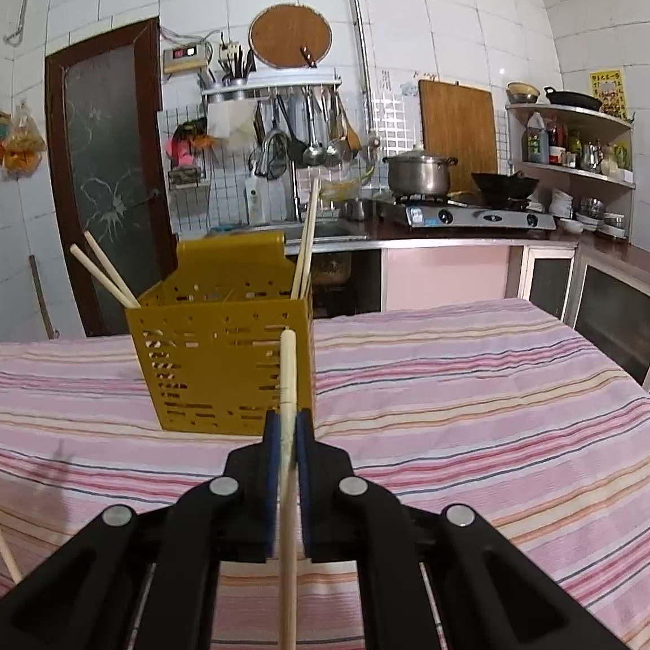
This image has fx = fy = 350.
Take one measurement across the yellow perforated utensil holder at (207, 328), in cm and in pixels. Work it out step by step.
Actual size ≈ 18.2 cm
Opposite edges: (213, 237), (228, 433)
Size in the image = sqrt((228 - 213)^2 + (433 - 237)^2) = 197 px
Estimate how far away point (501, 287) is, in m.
1.167
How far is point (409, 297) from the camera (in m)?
1.135
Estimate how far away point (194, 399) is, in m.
0.295
